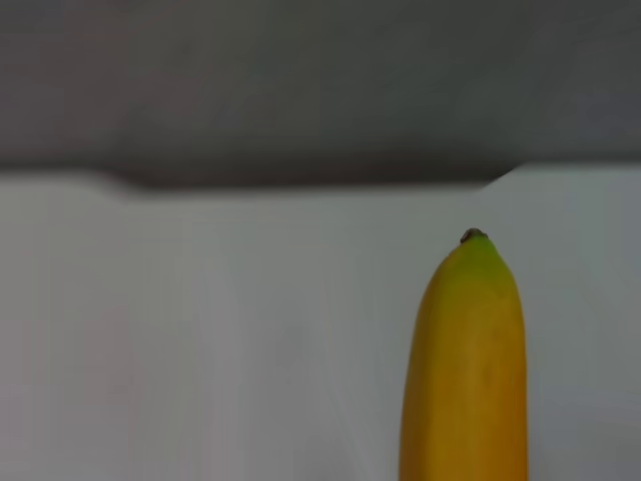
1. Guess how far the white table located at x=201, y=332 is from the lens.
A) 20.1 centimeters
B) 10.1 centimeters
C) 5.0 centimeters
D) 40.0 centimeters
D)
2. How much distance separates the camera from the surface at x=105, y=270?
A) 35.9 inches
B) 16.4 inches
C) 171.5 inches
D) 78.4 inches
B)
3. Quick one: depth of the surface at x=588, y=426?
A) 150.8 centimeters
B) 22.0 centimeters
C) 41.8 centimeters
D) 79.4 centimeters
C)
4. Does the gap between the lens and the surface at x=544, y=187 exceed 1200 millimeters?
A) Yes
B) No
B)
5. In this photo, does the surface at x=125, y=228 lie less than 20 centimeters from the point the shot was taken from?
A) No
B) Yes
A)
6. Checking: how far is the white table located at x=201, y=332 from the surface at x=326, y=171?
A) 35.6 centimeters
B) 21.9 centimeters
B)
